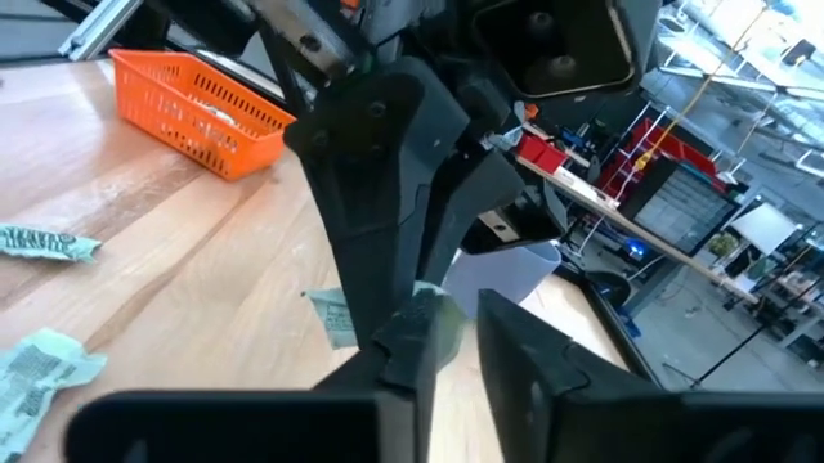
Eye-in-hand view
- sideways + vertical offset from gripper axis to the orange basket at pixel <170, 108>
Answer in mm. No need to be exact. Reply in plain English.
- The gripper is lined up with the orange basket once it moves 230 mm to the left and 31 mm up.
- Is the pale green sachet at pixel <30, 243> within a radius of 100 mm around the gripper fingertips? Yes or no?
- No
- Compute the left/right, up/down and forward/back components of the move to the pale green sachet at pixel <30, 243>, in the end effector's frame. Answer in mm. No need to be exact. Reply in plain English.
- In the end effector's own frame, reaching the pale green sachet at pixel <30, 243> takes a move of 225 mm to the left, 30 mm down and 117 mm forward.
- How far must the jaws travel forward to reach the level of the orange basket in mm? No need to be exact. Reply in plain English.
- Ignoring sideways offset, the orange basket is ahead of the fingertips along the tool axis by 292 mm.
